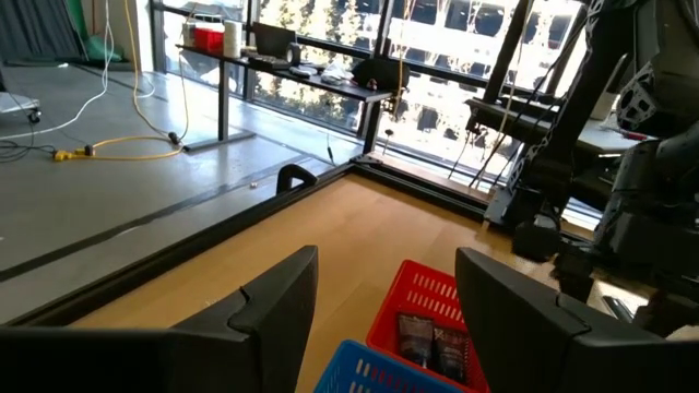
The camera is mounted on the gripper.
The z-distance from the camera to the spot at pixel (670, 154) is 0.3m.
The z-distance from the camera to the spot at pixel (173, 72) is 4.5m.
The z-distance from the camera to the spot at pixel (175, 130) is 3.2m.
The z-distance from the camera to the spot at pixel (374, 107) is 2.4m.
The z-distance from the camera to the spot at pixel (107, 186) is 2.2m.
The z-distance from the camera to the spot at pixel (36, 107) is 2.8m.
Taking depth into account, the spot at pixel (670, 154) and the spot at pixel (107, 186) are 2.6m apart.
